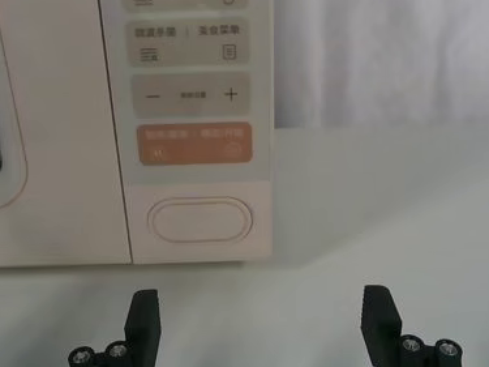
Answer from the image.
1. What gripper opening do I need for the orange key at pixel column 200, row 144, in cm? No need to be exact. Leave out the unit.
2
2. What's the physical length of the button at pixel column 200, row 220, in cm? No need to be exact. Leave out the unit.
6
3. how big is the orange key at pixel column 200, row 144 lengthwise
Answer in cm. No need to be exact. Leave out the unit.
6
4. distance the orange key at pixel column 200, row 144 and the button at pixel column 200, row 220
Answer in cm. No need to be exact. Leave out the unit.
5
